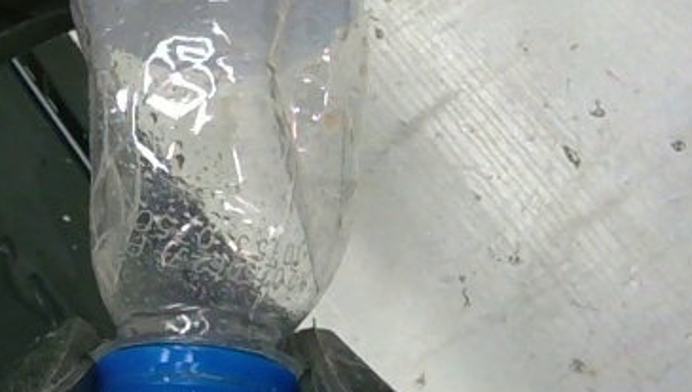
From the lens, the spot at pixel (321, 57) is about 13.5 centimeters away.
Of the two, the spot at pixel (251, 194) and the spot at pixel (619, 38), the farther is the spot at pixel (619, 38).
The depth of the spot at pixel (88, 358) is 11.5 centimeters.
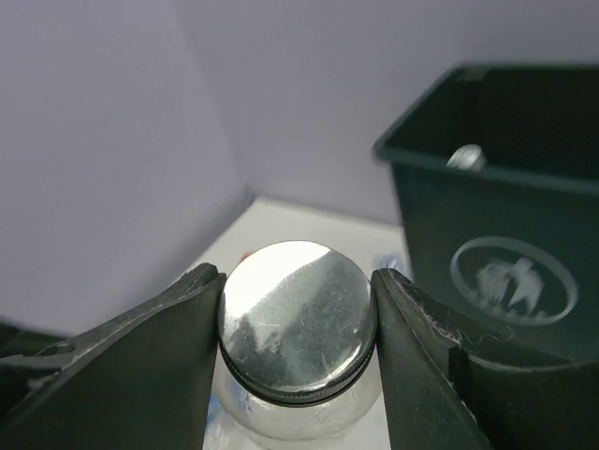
From the lens, the spot at pixel (200, 380) is about 11.4 centimeters away.
Of the two, the spot at pixel (412, 119) and the spot at pixel (117, 304), the farther is the spot at pixel (117, 304).
The depth of the spot at pixel (288, 49) is 73.5 centimeters.
